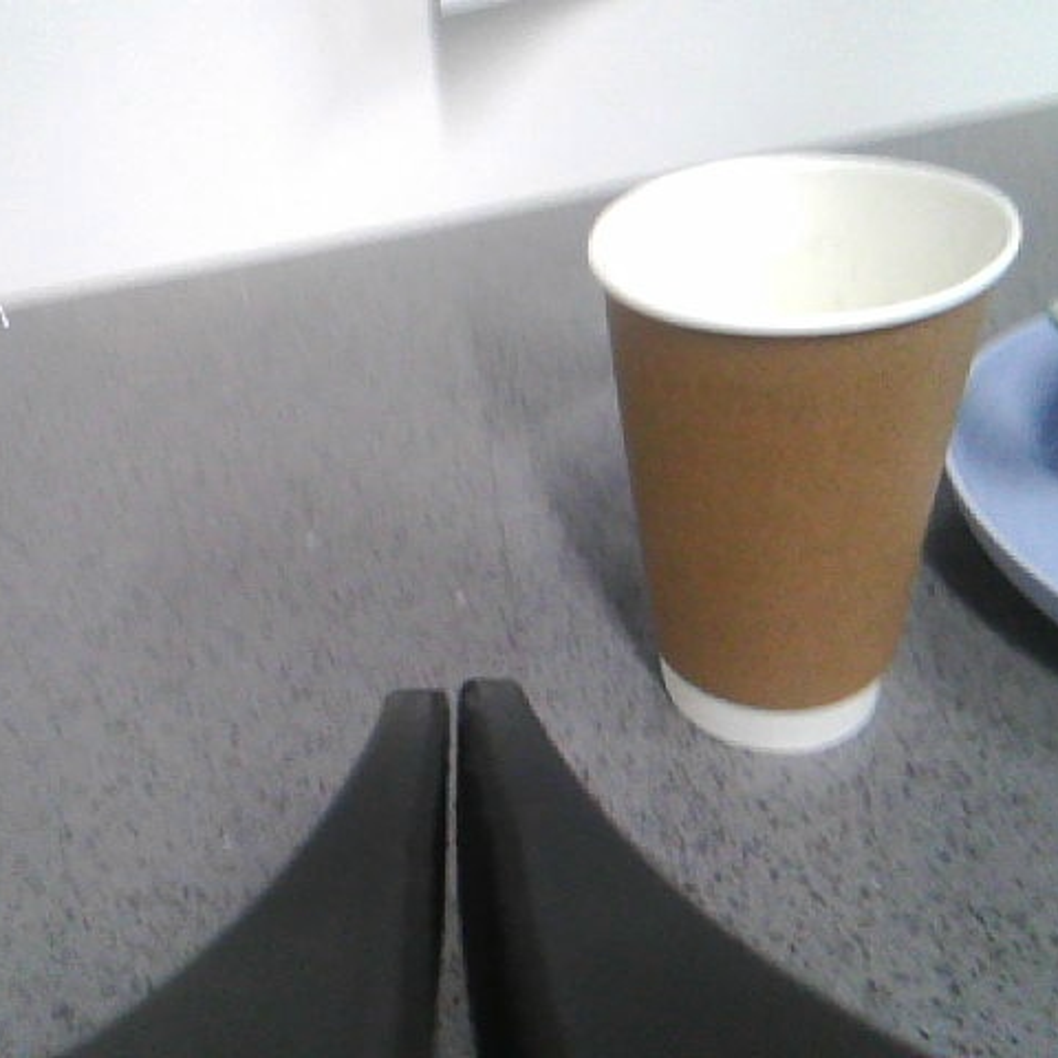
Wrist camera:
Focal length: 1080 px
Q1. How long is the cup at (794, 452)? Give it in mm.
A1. About 146 millimetres.

